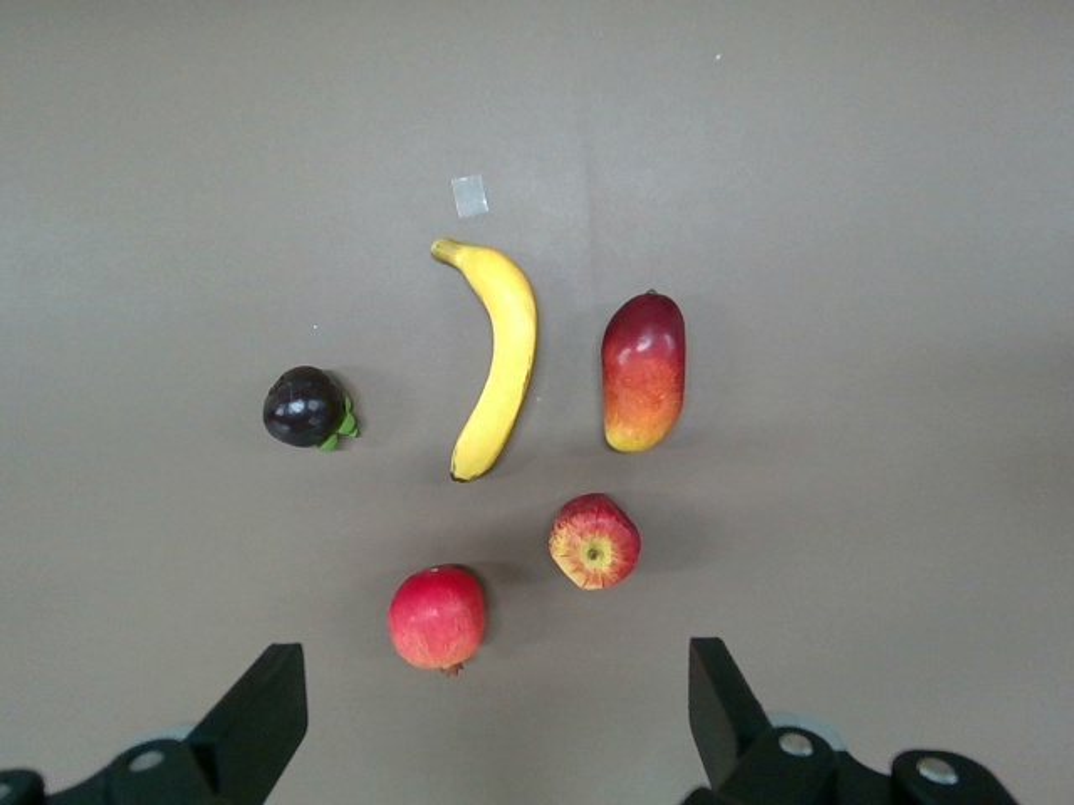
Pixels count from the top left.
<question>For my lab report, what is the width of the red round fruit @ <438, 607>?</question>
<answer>approximately 74mm</answer>
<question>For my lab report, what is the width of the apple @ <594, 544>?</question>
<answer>approximately 71mm</answer>
